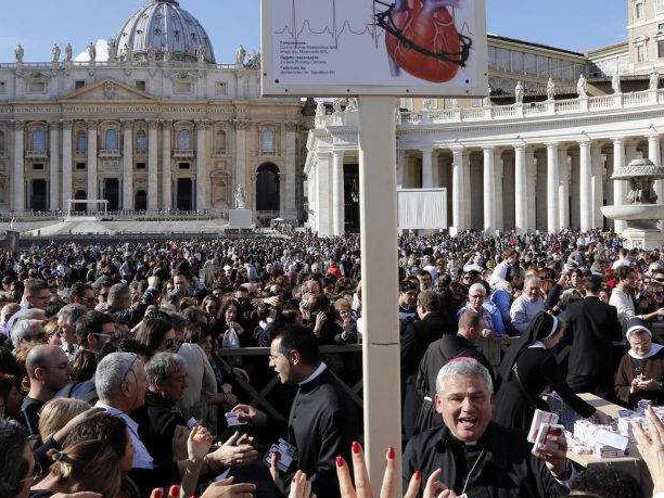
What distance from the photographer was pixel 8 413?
16.4 feet

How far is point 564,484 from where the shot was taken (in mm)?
3554

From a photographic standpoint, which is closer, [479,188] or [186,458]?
[186,458]

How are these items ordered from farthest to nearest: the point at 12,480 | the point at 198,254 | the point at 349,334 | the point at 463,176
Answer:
the point at 463,176 > the point at 198,254 > the point at 349,334 > the point at 12,480

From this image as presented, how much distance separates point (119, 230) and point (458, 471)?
63.5m

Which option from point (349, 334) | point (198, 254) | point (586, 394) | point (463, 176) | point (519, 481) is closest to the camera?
point (519, 481)

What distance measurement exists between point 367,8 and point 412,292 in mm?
7024

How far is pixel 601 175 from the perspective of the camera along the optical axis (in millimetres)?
46129

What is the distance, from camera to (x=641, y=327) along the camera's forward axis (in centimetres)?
672

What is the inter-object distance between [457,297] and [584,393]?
2511 mm

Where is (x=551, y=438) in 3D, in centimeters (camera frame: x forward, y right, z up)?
(351, 105, -91)

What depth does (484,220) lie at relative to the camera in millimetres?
49409

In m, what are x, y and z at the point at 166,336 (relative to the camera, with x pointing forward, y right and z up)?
(6.00, -1.33, -0.71)

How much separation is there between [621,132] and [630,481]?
42181mm

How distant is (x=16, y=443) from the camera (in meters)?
3.16

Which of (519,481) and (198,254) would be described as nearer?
(519,481)

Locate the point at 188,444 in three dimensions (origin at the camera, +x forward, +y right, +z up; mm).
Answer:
(3937, -758, -1031)

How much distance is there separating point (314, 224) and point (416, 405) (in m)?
49.1

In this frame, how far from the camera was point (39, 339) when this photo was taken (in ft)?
22.9

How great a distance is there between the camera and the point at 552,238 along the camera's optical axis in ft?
108

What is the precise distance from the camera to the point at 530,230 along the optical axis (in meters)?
43.2

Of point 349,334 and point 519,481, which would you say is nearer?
point 519,481

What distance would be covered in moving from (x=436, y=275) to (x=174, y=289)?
19.7ft
